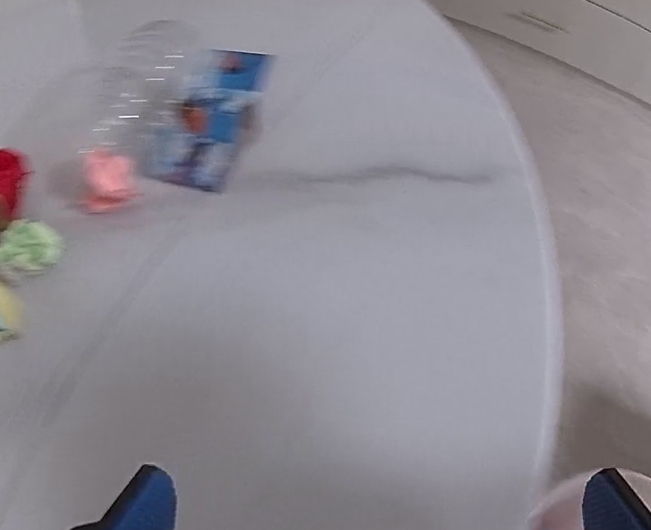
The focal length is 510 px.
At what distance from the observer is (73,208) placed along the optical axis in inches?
11.99

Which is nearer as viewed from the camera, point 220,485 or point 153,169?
point 220,485

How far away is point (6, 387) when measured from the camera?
0.236m

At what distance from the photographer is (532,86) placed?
5.410 feet

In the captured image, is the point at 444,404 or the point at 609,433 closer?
the point at 444,404

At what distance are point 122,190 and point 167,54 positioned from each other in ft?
0.583

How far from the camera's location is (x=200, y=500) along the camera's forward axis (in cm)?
21.0

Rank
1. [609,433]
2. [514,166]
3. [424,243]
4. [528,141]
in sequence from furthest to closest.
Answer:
[528,141] → [609,433] → [514,166] → [424,243]

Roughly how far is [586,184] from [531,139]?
0.227 m

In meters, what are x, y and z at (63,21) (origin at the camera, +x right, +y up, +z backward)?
(-0.288, 0.274, -0.454)

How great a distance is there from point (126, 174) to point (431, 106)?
22.3 centimetres

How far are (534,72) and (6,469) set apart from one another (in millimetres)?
1955

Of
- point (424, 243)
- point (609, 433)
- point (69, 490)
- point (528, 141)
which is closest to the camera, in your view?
point (69, 490)

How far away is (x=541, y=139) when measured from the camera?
1483 mm

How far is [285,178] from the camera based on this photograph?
31.9cm

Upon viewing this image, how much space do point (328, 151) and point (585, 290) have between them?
1073mm

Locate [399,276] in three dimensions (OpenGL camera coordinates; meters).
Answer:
(0.041, -0.006, -0.281)

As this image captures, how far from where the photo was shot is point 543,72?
1706mm

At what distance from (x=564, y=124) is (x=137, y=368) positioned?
1.664 metres

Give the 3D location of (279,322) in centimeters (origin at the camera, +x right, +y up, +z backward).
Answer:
(-2.4, -2.9, -26.2)

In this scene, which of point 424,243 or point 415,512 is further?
point 424,243

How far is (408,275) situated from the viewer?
281 mm

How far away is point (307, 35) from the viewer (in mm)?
418
